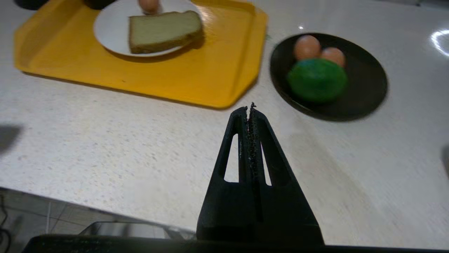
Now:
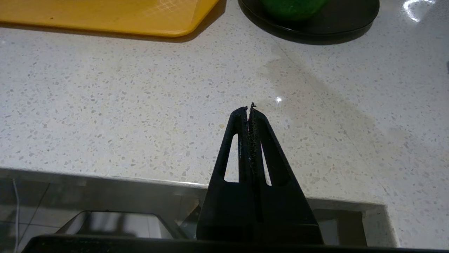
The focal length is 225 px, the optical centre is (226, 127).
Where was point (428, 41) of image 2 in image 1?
[428, 125]
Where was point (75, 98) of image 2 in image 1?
[141, 155]
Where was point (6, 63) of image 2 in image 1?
[91, 119]
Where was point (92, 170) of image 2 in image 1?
[153, 216]
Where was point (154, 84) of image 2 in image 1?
[200, 148]
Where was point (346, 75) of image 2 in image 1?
[353, 152]
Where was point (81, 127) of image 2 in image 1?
[145, 179]
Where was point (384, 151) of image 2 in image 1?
[375, 225]
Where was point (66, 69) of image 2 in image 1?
[134, 127]
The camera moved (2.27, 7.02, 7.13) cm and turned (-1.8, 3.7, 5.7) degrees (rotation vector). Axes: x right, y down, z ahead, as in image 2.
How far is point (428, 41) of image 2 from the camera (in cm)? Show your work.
Match in image 1: (428, 125)
Lens distortion: small
Corrected for the turn = (428, 125) rotated by (1.8, -3.7, -5.7) degrees = (402, 100)
Shift in y = 100 - 41 = 59 px
Pixels from centre = 100 - 127 = -27 px
Depth = (focal length × move down - pixels from centre × move ahead) / shift = (225 × 7.02 - (-27) × 7.13) / 59 = (1579.5 - (-192.51)) / 59 = 1772.01 / 59 = 30.0 cm
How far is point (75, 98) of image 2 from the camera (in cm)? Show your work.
Match in image 1: (141, 155)
Lens distortion: small
Corrected for the turn = (141, 155) rotated by (1.8, -3.7, -5.7) degrees = (127, 158)
Shift in y = 158 - 98 = 60 px
Pixels from centre = 158 - 127 = 31 px
Depth = (focal length × move down - pixels from centre × move ahead) / shift = (225 × 7.02 - 31 × 7.13) / 60 = (1579.5 - 221.03) / 60 = 1358.47 / 60 = 22.6 cm
